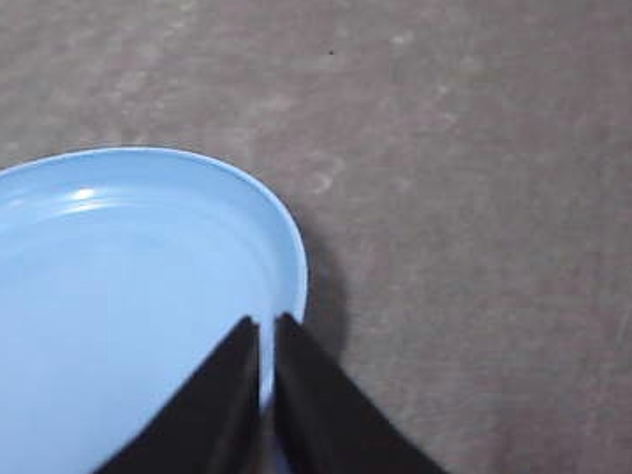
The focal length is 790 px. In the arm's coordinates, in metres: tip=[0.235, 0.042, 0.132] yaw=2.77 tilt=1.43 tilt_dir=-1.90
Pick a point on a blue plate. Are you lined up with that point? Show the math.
Blue plate: at (4, 337)
Spot straight below the gripper: below the picture
Offset right in the picture ≈ -0.128 m
Offset up in the picture ≈ 0.138 m
Picture right, in the arm's axes = (cos(yaw), sin(yaw)) = (cos(2.77), sin(2.77)) = (-0.932, 0.363)
Picture up, in the arm's axes = (-sin(yaw), cos(yaw)) = (-0.363, -0.932)
Move = offset right × picture right + offset up × picture up = -0.128 × (-0.932, 0.363) + 0.138 × (-0.363, -0.932) = (0.069, -0.175) m
Target = tip + move = (0.235, 0.042) + (0.069, -0.175) = (0.304, -0.133) m
Length of the move = √(0.069² + (-0.175)²) = 0.188 m
Lined up (within 0.02 m)? 0.188 ≥ 0.02, so no
